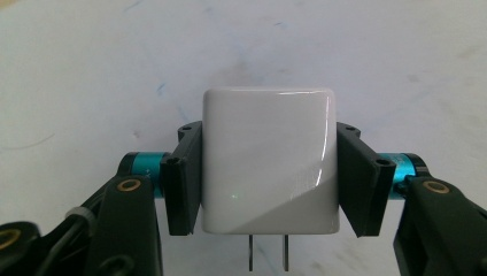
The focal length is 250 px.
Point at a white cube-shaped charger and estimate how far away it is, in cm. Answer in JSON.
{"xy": [271, 189], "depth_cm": 8.7}
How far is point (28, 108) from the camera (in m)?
0.167
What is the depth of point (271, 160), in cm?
8.7
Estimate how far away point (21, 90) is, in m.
0.170
